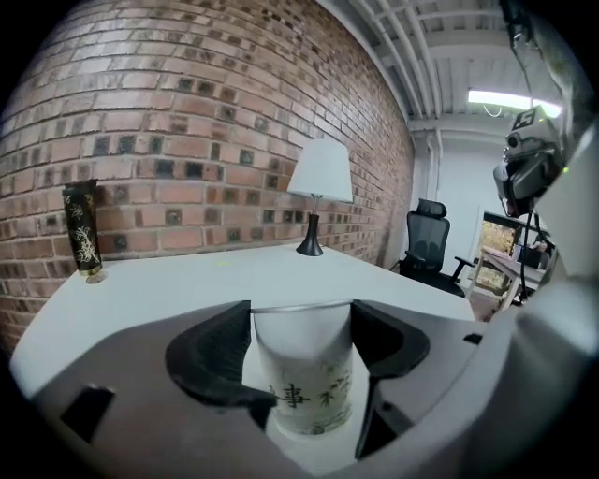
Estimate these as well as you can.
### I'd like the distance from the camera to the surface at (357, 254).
103.3 cm.

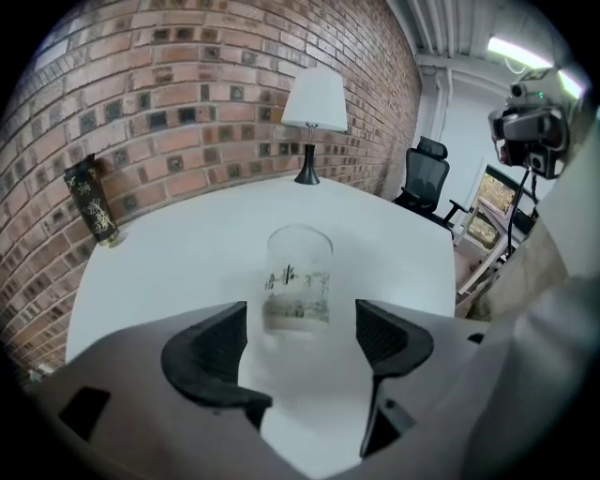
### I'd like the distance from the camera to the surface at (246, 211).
30.7 cm.

